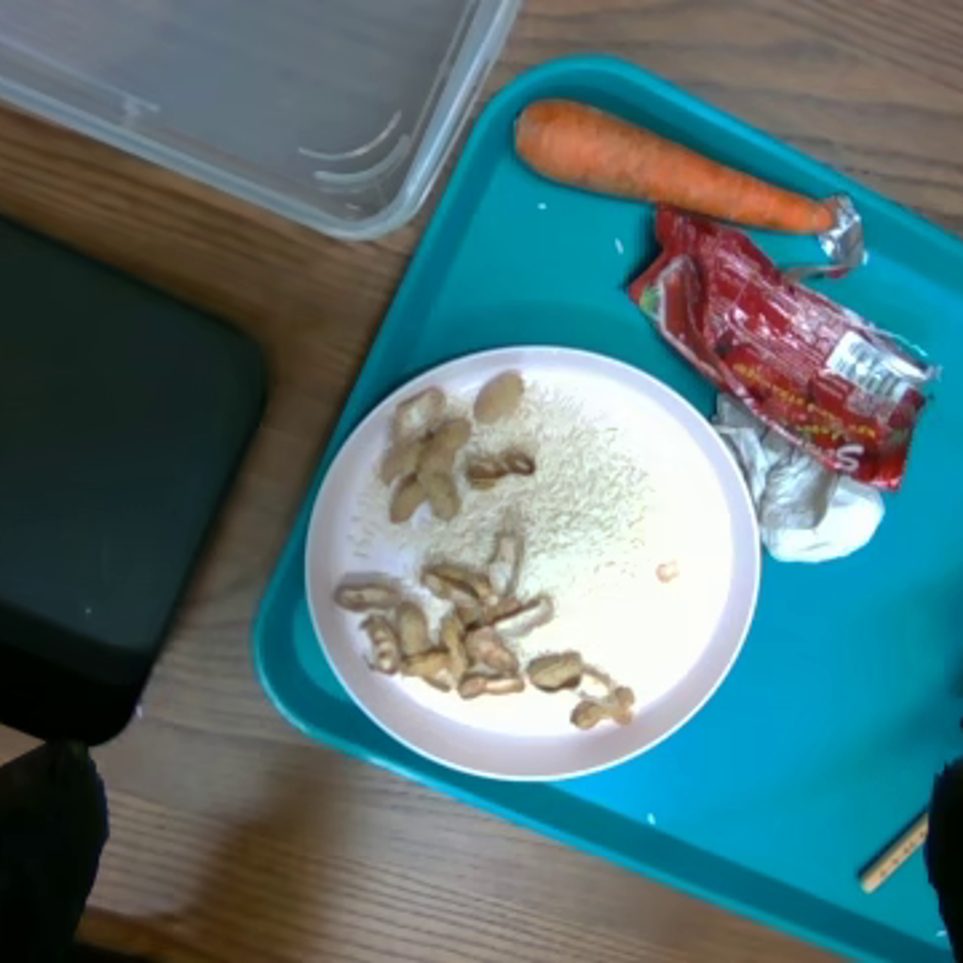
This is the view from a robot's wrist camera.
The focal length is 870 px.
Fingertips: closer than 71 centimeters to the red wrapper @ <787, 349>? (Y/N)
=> Y.
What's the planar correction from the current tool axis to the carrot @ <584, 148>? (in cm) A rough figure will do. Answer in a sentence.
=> It's 2 centimeters right and 4 centimeters up in the gripper's frame.
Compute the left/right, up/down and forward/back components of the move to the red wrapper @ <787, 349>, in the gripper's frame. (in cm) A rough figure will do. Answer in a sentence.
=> It's 11 centimeters right, 3 centimeters down and 26 centimeters forward in the gripper's frame.
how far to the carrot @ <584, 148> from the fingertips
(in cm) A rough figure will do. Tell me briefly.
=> Measured from the fingertips, the carrot @ <584, 148> is 27 centimeters away.
